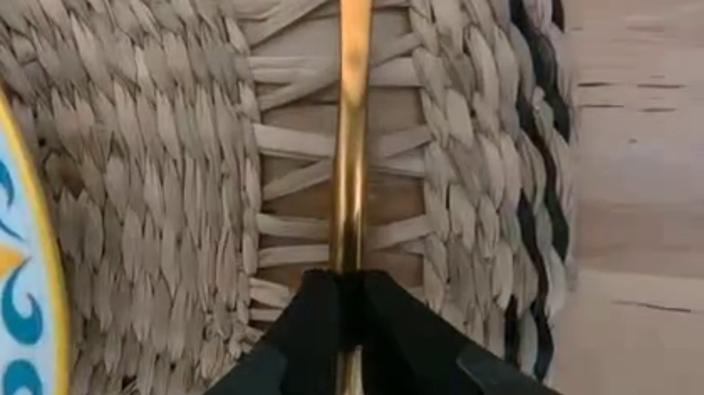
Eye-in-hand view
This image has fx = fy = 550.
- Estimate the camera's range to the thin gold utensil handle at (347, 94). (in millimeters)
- 107 mm
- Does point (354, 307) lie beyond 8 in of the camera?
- no
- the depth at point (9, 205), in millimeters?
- 90 mm
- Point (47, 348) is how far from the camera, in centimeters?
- 9.2 cm
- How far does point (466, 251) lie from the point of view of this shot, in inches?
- 4.4 in
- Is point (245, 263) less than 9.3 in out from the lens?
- yes
